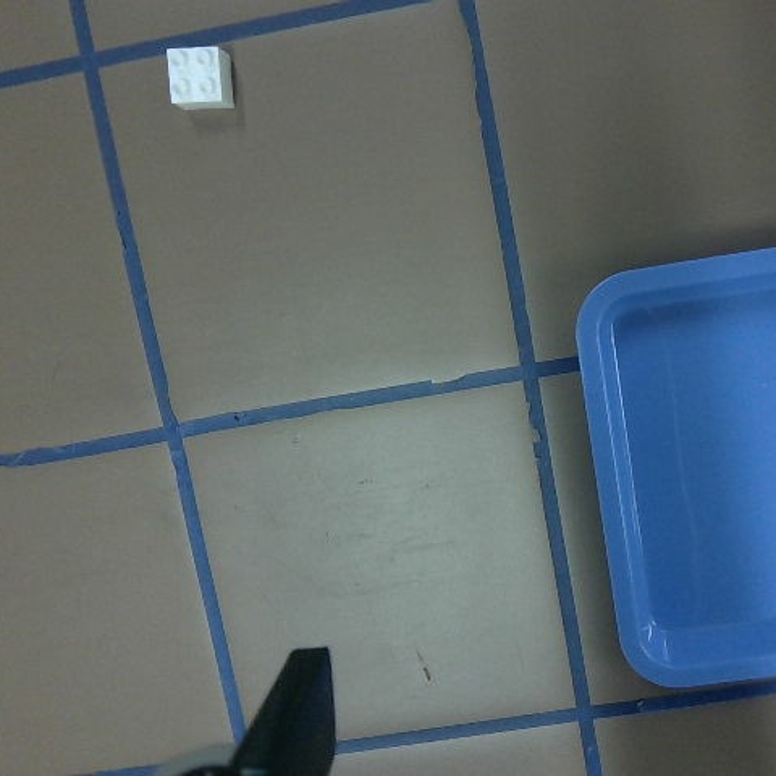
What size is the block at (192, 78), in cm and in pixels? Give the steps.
Actual span ≈ 3.5 cm
Opposite edges: (170, 80), (229, 76)
Span in the image = √((229 - 170)² + (80 - 76)²) = 59 px
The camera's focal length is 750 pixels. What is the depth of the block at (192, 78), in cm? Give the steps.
Distance = focal length × actual span / span in the image = 750 × 3.5 / 59 = 44.5 cm
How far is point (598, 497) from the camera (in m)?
0.468
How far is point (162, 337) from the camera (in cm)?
49.4
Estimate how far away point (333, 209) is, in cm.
48.0
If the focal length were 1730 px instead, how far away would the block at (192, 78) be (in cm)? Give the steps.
Distance = focal length × actual span / span in the image = 1730 × 3.5 / 59 = 102.6 cm
